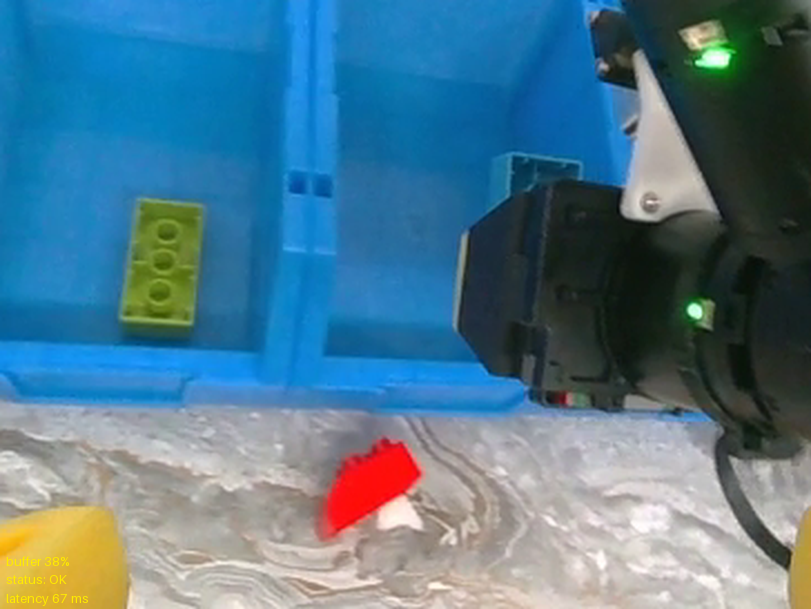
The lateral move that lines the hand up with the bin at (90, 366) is 147 mm left.
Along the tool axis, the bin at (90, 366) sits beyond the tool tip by 222 mm.
